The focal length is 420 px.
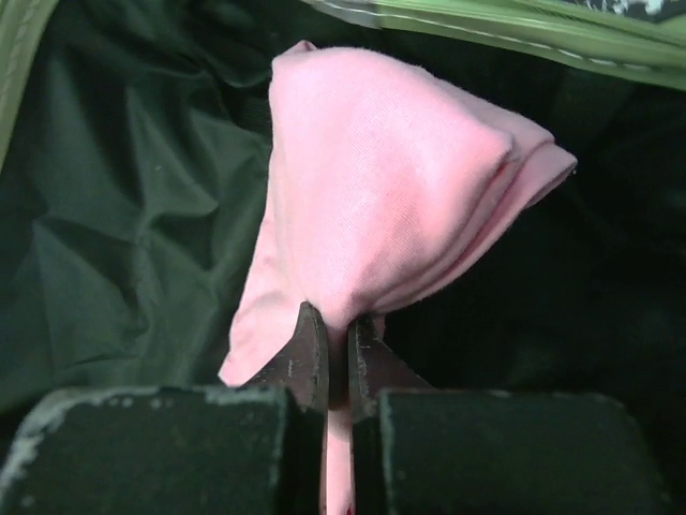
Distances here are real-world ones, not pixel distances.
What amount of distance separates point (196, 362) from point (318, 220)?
20.3 centimetres

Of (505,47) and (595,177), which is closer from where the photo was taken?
(505,47)

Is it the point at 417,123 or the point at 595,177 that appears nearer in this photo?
the point at 417,123

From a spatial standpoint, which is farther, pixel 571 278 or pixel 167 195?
pixel 167 195

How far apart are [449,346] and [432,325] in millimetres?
14

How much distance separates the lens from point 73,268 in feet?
0.966

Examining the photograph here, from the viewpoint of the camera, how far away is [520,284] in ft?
0.725

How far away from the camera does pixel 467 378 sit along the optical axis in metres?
0.229

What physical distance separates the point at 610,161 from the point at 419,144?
98mm

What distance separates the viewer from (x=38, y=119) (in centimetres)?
24.9

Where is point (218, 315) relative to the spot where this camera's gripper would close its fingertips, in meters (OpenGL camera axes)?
(-0.084, -0.017, -0.131)

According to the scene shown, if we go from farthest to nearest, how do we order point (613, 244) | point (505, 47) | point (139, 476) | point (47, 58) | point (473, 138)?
point (47, 58)
point (613, 244)
point (505, 47)
point (473, 138)
point (139, 476)

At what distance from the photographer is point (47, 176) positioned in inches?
10.51

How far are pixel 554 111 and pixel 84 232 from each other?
297 mm

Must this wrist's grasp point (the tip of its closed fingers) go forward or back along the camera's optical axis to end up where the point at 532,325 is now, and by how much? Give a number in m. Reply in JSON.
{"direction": "forward", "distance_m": 0.068}

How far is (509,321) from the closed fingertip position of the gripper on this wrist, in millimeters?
115

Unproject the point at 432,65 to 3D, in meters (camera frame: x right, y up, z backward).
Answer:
(0.036, 0.084, -0.178)

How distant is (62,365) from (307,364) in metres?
0.314

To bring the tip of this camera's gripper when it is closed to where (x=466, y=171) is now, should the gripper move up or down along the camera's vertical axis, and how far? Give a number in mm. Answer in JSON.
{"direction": "up", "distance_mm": 43}

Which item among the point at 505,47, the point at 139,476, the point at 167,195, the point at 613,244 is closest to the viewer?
the point at 139,476

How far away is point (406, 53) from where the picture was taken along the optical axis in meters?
0.179

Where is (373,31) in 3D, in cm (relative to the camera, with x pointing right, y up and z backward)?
(1.1, 9.5, -17.2)

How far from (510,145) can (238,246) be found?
202 mm

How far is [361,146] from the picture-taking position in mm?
124

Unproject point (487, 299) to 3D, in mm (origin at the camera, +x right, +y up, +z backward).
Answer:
(76, -20, -227)

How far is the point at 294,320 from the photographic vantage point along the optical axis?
0.574ft

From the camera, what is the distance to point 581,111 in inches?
6.08
